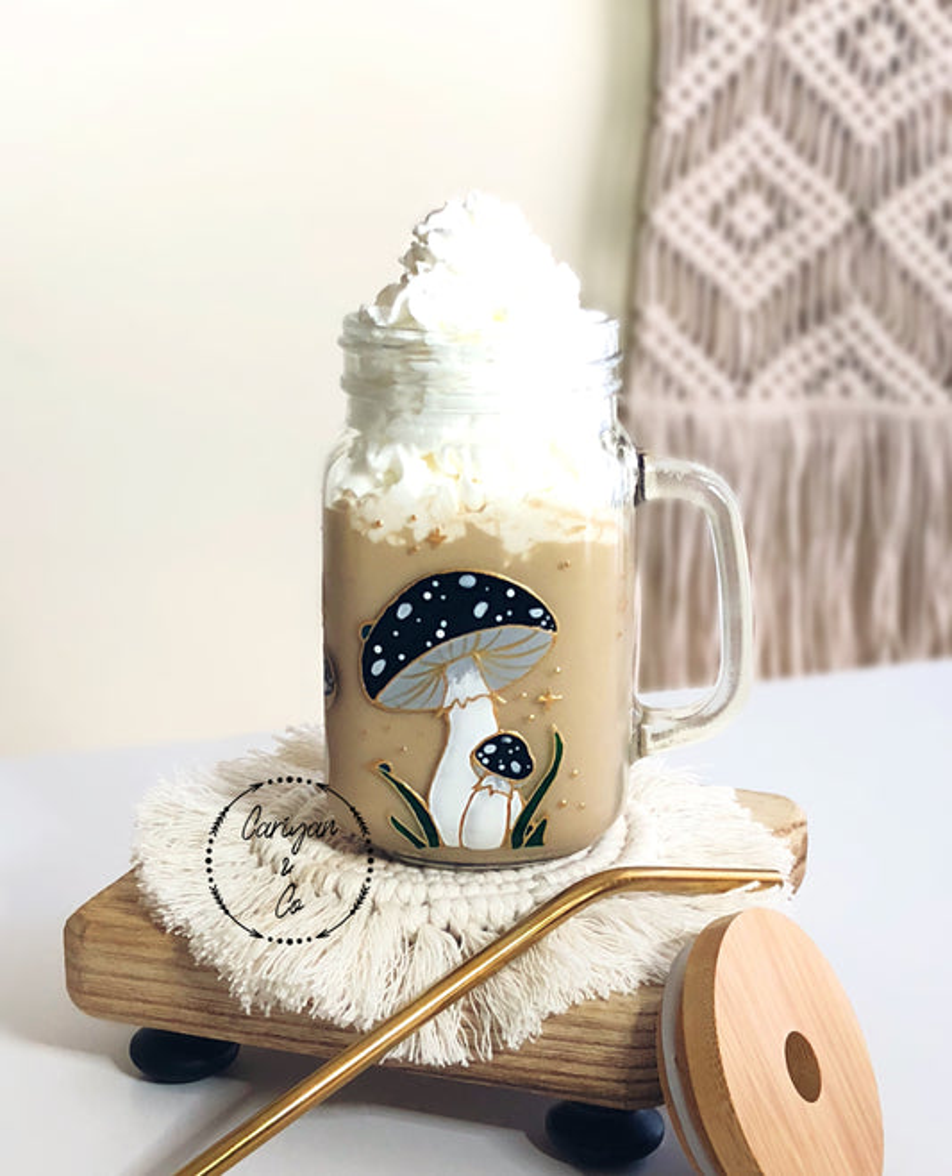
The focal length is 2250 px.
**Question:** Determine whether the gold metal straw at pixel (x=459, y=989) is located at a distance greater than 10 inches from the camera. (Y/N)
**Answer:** Y.

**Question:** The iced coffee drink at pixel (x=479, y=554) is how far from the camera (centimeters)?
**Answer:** Roughly 53.3 centimeters.

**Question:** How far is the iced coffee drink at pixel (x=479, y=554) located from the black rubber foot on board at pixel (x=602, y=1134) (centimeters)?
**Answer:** I get 13.6 centimeters.

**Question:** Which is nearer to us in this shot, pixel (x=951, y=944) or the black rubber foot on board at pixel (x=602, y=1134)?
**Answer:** The black rubber foot on board at pixel (x=602, y=1134) is nearer the lens.

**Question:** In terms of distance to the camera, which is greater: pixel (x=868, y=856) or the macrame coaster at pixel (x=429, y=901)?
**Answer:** Farther: pixel (x=868, y=856)

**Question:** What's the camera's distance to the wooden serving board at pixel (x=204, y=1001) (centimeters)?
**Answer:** Close to 53.0 centimeters.

